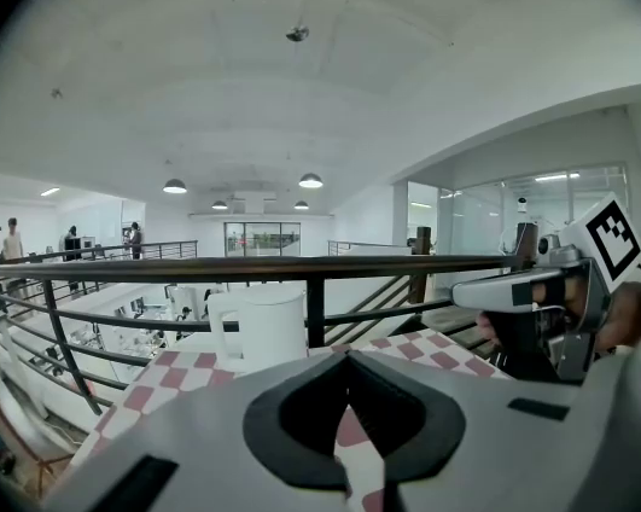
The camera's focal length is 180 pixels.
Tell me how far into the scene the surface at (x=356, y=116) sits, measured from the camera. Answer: About 284.7 centimeters.
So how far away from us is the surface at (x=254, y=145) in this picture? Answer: About 372.4 centimeters.
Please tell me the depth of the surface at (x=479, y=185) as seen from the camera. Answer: About 280.1 centimeters.
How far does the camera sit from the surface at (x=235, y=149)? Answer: About 379.1 centimeters.
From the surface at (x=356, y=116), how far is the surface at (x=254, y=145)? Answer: About 232.6 centimeters.
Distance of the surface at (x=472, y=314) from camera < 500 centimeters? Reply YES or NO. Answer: YES.
